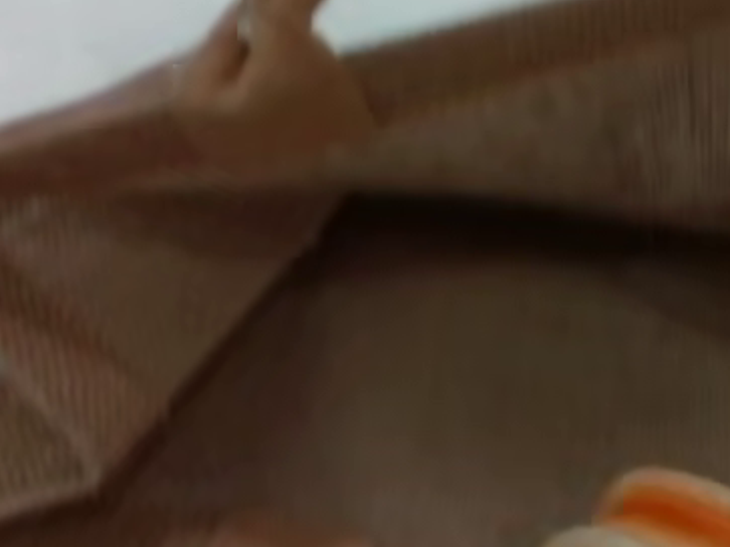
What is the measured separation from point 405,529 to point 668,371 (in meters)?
0.096

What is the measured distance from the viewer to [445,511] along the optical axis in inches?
12.23

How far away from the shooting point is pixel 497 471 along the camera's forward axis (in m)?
0.322

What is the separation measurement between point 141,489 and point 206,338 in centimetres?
4.8

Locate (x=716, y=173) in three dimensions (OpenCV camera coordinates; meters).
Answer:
(0.091, -0.026, 0.315)

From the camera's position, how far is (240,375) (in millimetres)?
344

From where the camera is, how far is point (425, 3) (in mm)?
541

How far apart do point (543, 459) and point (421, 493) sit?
35mm

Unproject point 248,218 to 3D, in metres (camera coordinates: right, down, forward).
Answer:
(-0.035, -0.017, 0.364)

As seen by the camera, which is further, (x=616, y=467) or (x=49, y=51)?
(x=49, y=51)

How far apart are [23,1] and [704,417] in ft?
1.142

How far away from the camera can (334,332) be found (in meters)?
0.360

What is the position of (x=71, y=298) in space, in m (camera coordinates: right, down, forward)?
(-0.077, 0.006, 0.320)

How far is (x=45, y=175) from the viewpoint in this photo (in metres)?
0.296

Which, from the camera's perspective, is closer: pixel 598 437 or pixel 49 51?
pixel 598 437

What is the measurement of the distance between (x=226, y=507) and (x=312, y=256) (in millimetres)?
102

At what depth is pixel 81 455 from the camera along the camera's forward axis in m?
0.302

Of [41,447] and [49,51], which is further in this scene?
[49,51]

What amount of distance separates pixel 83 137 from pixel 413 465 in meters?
0.120

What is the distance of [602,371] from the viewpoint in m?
0.350

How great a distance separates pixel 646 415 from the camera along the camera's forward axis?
337mm
